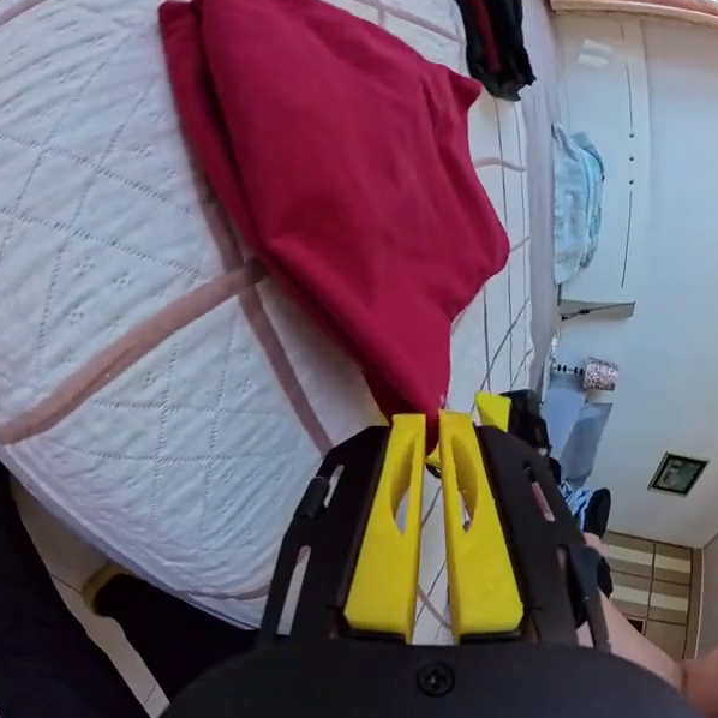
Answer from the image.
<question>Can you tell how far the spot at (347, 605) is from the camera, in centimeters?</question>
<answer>5.8 cm</answer>
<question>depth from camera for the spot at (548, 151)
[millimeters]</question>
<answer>1139 mm</answer>
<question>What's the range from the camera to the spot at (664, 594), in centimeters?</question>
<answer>212.2 cm</answer>
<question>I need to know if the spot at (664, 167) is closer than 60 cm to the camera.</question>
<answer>no</answer>
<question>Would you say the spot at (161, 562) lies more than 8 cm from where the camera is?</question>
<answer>yes</answer>
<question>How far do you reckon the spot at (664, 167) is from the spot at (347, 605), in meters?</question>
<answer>2.409 m</answer>
